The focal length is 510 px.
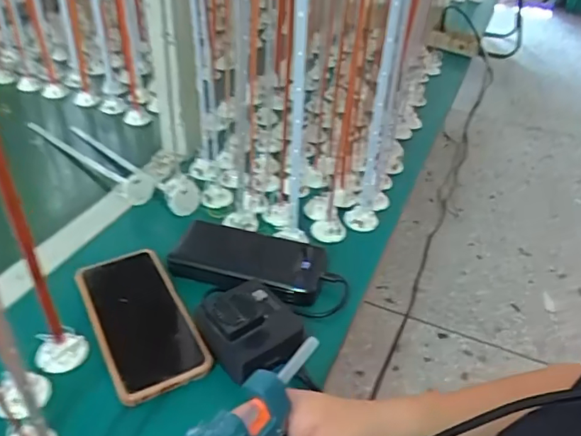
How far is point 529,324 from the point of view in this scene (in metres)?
1.441

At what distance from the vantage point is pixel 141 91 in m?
0.827

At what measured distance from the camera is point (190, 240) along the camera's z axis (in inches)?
21.26

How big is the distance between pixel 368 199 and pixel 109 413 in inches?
14.96

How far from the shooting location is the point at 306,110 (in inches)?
32.70

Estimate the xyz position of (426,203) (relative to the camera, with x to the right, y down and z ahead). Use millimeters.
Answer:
(497, -53, 1864)

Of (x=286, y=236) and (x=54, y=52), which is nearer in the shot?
(x=286, y=236)

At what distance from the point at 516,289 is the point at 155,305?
4.491 ft

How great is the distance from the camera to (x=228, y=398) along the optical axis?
416 mm

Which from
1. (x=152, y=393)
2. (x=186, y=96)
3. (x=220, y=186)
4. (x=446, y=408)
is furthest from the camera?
(x=186, y=96)

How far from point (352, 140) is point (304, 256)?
30.1 centimetres

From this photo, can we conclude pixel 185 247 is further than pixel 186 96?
No

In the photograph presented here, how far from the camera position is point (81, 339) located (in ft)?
1.495

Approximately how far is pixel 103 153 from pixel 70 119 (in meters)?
0.178

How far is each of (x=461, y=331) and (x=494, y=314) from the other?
0.118m

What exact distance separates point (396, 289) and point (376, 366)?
0.921ft

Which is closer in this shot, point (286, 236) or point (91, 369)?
point (91, 369)

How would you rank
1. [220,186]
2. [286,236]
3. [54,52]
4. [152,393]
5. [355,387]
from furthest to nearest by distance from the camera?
1. [355,387]
2. [54,52]
3. [220,186]
4. [286,236]
5. [152,393]

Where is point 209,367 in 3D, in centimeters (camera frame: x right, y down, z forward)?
(-6.8, 12.5, 43.2)

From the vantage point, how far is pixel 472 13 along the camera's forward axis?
54.45 inches

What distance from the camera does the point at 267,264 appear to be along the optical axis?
52.1 cm

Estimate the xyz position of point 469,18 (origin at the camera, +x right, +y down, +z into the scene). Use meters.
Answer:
(0.485, -0.540, 1.377)

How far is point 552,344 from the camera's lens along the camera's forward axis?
1.393 m
